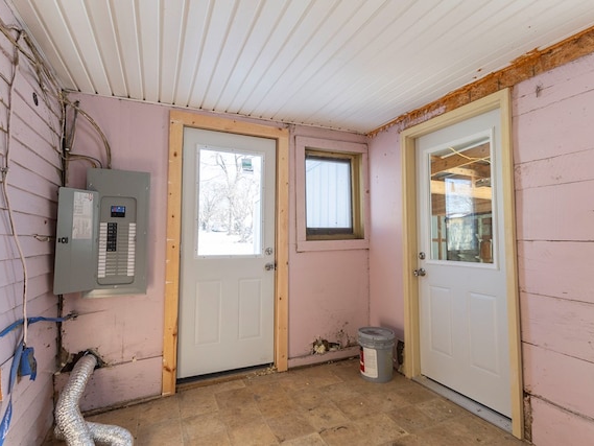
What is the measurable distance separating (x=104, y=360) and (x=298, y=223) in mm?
1858

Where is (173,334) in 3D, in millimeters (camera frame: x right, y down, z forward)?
(-965, 877, 2524)

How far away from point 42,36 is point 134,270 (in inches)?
58.1

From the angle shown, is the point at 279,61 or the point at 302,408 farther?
the point at 302,408

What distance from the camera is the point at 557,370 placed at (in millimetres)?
1731

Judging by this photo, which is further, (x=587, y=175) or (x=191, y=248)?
(x=191, y=248)

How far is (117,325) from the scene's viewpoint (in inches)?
94.5

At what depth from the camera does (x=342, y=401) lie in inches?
93.2

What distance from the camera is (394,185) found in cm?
295

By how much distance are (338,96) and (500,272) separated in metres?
1.71

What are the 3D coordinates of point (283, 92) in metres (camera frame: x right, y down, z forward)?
(-0.10, -0.97, 2.37)

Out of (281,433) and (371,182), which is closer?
(281,433)

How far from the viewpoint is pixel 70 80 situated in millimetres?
2179

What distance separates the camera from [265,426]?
207cm

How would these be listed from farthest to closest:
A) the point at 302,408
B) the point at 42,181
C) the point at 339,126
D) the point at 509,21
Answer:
the point at 339,126
the point at 302,408
the point at 42,181
the point at 509,21

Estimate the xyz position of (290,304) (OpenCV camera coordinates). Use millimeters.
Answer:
(-56, 755, 2959)

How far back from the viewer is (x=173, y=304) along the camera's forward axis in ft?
8.31

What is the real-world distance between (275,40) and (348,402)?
2.45m

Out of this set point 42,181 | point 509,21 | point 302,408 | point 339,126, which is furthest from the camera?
point 339,126

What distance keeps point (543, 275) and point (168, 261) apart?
254 cm

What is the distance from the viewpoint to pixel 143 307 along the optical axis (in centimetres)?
247

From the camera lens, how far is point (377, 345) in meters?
2.65

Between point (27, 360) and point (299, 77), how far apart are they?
221 centimetres
